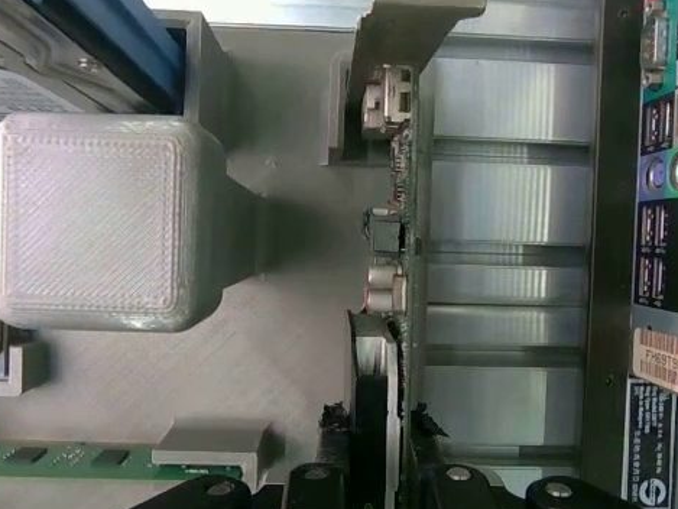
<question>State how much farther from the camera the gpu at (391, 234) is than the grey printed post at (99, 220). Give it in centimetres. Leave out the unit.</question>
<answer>7.0</answer>
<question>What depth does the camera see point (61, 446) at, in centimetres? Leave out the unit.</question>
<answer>21.4</answer>
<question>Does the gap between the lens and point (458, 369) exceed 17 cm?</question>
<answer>Yes</answer>
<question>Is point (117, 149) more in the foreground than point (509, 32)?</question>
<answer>Yes</answer>
